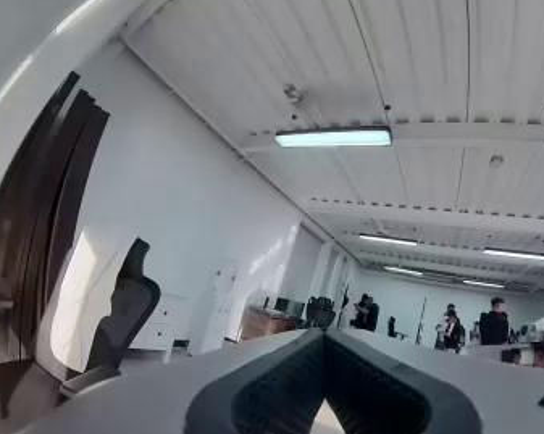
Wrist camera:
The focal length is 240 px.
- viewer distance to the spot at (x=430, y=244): 4.36 metres
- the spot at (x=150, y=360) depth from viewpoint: 2.32 metres
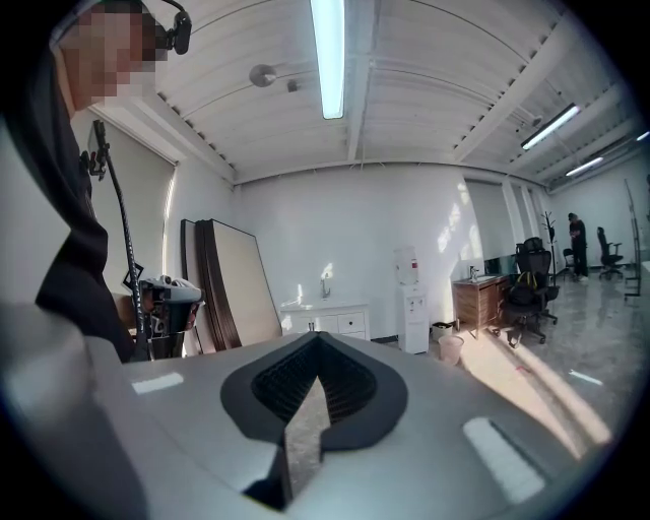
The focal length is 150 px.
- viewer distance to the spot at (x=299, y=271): 2.19 metres
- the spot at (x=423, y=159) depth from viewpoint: 2.00 metres
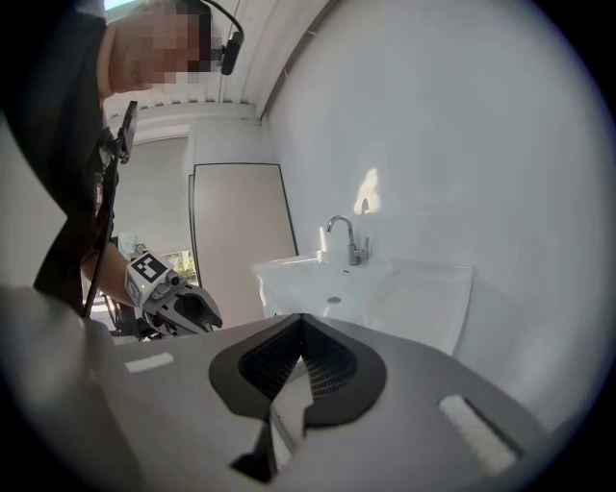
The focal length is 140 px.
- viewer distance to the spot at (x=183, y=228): 1.56 metres
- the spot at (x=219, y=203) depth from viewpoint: 1.22 metres
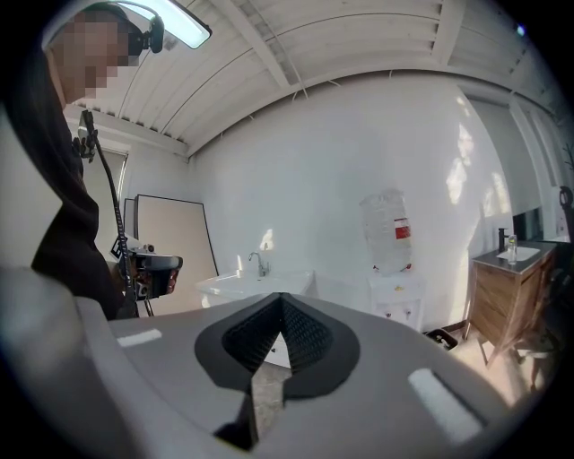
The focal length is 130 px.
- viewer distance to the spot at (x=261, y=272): 1.33 metres
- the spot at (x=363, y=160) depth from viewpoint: 1.00 metres
